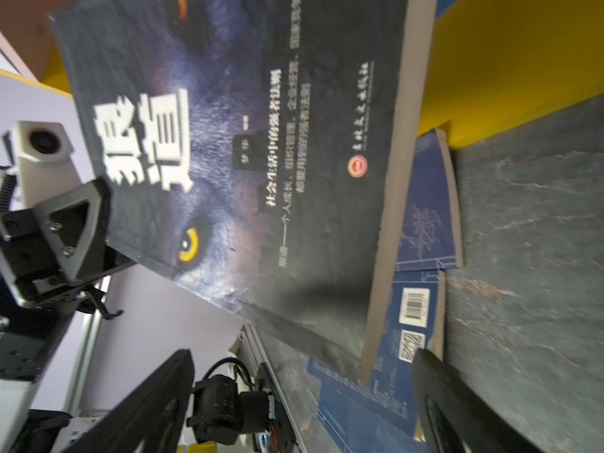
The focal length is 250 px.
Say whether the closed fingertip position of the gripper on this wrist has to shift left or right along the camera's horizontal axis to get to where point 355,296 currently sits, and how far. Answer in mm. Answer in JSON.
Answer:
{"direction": "right", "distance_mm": 18}

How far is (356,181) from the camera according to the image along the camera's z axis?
0.08 metres

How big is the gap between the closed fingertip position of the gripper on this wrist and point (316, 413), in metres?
0.36

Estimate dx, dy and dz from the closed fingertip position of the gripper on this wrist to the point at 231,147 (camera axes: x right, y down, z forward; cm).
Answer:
(-2.8, -7.8, 0.8)

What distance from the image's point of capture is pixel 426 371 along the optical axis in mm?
87

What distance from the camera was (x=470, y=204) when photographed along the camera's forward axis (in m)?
0.24

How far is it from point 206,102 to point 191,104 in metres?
0.01

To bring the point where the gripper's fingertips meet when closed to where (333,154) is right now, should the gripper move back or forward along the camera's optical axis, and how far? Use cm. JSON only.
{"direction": "back", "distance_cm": 1.7}

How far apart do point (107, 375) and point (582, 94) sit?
956 millimetres

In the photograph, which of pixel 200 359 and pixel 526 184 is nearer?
pixel 526 184

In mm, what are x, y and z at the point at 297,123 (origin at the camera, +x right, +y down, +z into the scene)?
(-1, -32, 84)

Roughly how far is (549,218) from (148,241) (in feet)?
0.91

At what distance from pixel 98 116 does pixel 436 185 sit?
284mm

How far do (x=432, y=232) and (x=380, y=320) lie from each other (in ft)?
0.68

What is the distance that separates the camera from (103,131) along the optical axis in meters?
0.16

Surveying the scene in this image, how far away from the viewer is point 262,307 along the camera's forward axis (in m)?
0.10

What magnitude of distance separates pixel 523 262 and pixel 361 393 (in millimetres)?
192

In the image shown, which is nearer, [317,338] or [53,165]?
[317,338]

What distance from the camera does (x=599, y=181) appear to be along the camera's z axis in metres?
0.16

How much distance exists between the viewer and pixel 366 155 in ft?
0.24

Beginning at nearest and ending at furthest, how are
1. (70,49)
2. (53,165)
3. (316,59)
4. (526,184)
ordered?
(316,59) < (70,49) < (526,184) < (53,165)

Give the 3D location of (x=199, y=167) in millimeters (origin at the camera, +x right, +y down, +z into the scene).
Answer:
(-48, -26, 118)

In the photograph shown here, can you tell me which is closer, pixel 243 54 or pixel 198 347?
pixel 243 54

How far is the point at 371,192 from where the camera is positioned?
7.5 cm

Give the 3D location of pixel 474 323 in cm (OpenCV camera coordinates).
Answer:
(14.5, 7.6, 21.6)

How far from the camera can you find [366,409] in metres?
0.28

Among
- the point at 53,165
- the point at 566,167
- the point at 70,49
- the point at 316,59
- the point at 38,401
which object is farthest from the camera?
the point at 38,401
